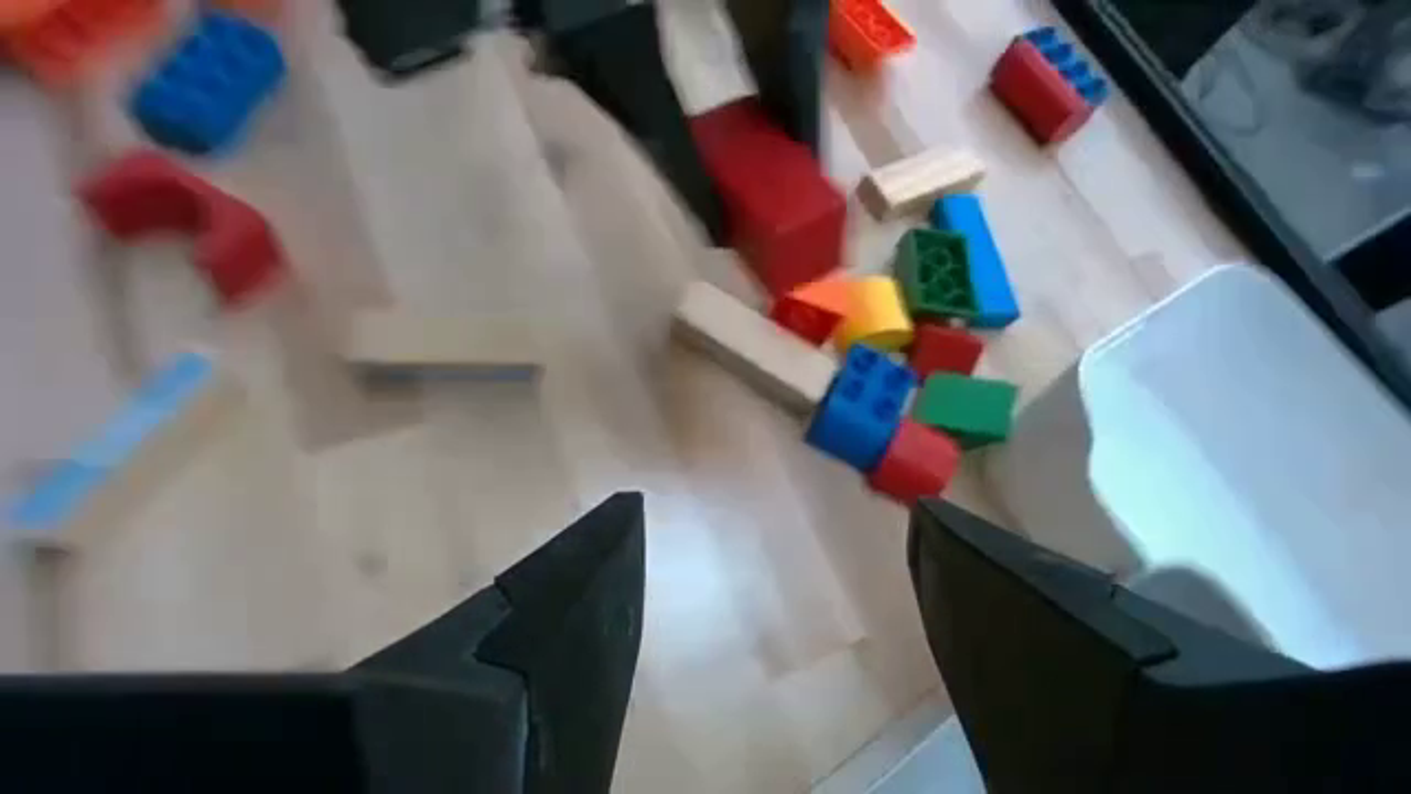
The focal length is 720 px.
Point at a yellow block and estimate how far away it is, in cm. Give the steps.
Position in the image: (878, 320)
Edges: (870, 276), (873, 347)
Span in pixels = sqrt((873 - 870)^2 + (347 - 276)^2) = 71 px
Physical span: about 3.5 cm
Depth = focal length * physical span / span in pixels = 720 * 3.5 / 71 = 35.5 cm
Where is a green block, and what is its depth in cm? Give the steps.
Position in the image: (962, 406)
Edges: (916, 403), (1010, 420)
Span in pixels = sqrt((1010 - 916)^2 + (420 - 403)^2) = 96 px
Physical span: about 4.1 cm
Depth = focal length * physical span / span in pixels = 720 * 4.1 / 96 = 30.7 cm
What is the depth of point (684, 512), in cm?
29.4
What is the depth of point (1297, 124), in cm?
211.3
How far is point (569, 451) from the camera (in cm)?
29.4
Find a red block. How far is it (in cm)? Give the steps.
Position in the image: (785, 208)
Edges: (735, 102), (814, 279)
Span in pixels = sqrt((814 - 735)^2 + (279 - 102)^2) = 194 px
Physical span: about 6.1 cm
Depth = focal length * physical span / span in pixels = 720 * 6.1 / 194 = 22.6 cm
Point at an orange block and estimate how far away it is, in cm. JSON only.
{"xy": [869, 36], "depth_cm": 42.2}
